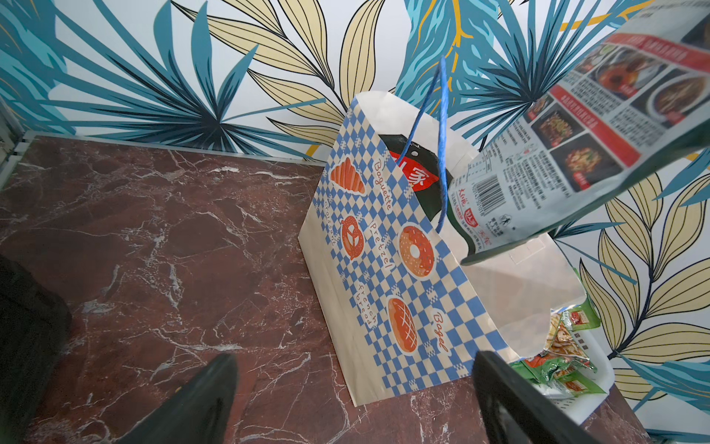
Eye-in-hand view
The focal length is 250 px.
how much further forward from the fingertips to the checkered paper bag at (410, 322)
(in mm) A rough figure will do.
113 mm
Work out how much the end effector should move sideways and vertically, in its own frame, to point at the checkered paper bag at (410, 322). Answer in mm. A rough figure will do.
55 mm to the right, 106 mm down
